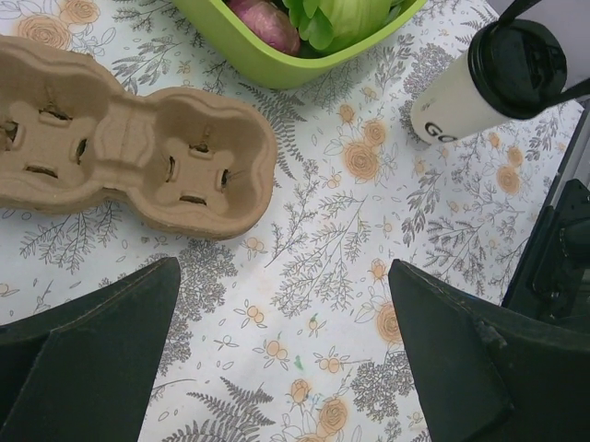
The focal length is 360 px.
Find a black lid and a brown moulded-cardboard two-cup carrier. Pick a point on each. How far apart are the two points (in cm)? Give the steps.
Black lid: pixel (517, 59), depth ≈ 29.9 cm
Brown moulded-cardboard two-cup carrier: pixel (185, 154), depth ≈ 29.7 cm
Gap in the image plane ≈ 28.8 cm
Depth gap = 29.9 − 29.7 = 0.2 cm
Straight-line distance = √(gap in the image plane² + depth gap²) = √(28.8² + 0.2²) = 28.8 cm
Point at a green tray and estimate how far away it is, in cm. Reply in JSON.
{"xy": [273, 69], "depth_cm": 30.6}
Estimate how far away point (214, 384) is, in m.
0.29
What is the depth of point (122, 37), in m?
0.33
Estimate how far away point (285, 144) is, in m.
0.36
